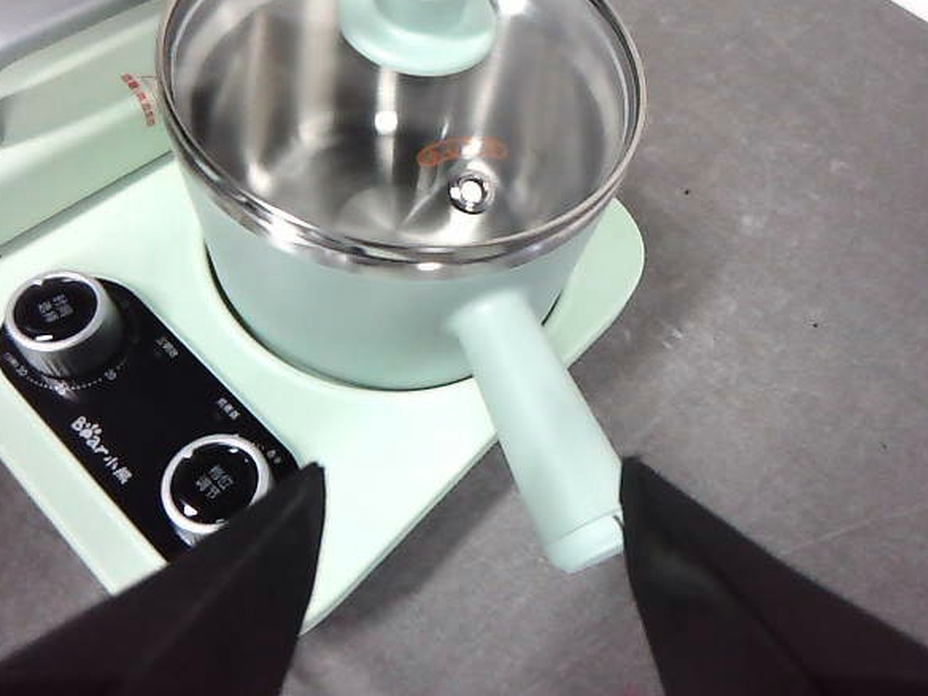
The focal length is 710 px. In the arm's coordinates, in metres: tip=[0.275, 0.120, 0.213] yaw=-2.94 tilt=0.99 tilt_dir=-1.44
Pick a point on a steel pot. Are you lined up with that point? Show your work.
Steel pot: pixel (348, 243)
Where the gripper would land if lowered vertically: (411, 672)
Error right in the image ≈ -0.031 m
Error up in the image ≈ 0.083 m
Image right, in the arm's axes = (cos(yaw), sin(yaw)) = (cos(-2.94), sin(-2.94)) = (-0.980, -0.200)
Image up, in the arm's axes = (-sin(yaw), cos(yaw)) = (0.200, -0.980)
Move = error right × image right + error up × image up = -0.031 × (-0.980, -0.200) + 0.083 × (0.200, -0.980) = (0.047, -0.075) m
Goal = tip + move = (0.275, 0.120) + (0.047, -0.075) = (0.322, 0.045) m
Length of the move = √(0.047² + (-0.075)²) = 0.089 m
Lined up (within 0.02 m)? 0.089 ≥ 0.02, so no
